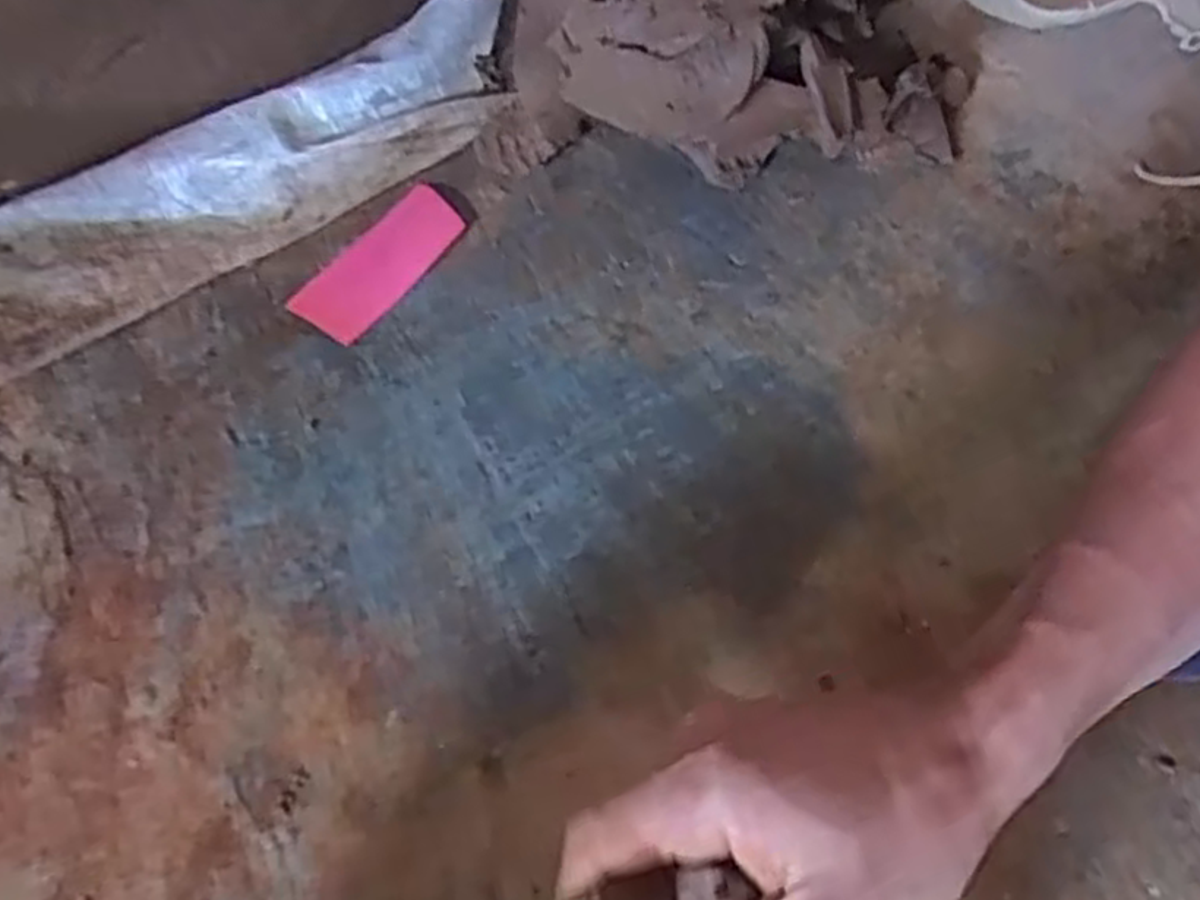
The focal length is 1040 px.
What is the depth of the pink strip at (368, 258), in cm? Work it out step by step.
Opposite edges: (314, 327), (453, 198)
True size ~ 10.9 cm
Size in the image = sqrt((453 - 314)**2 + (327 - 198)**2) = 190 px
Depth = focal length * true size / size in the image = 1040 * 10.9 / 190 = 59.7 cm
